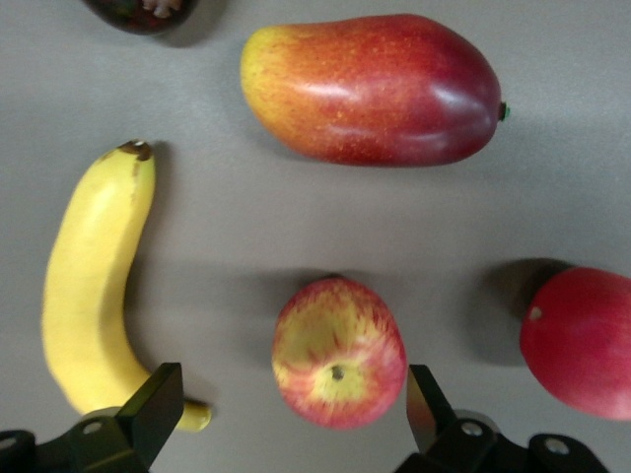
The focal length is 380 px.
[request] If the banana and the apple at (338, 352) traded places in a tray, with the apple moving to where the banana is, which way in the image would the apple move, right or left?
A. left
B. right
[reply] A
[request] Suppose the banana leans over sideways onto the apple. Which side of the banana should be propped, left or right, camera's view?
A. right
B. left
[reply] A
